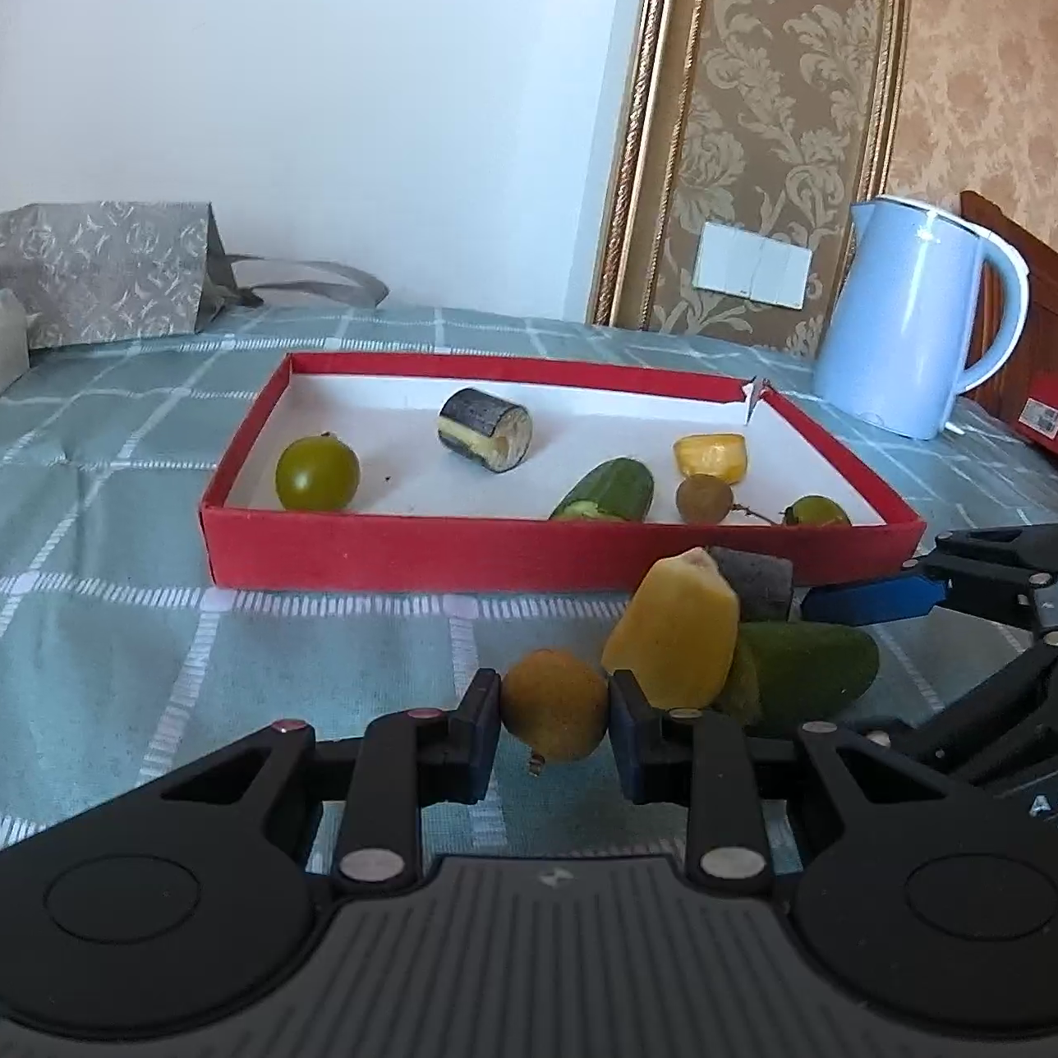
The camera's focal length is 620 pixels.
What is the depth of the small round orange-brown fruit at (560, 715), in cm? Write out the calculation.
True size ≈ 2.7 cm
Edge pixels: (538, 650), (575, 760)
Apparent size = √((575 - 538)² + (760 - 650)²) = 116 px
Depth = focal length × true size / apparent size = 620 × 2.7 / 116 = 14.4 cm
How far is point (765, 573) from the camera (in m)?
0.21
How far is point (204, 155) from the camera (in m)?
0.58
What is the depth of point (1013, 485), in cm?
48.3
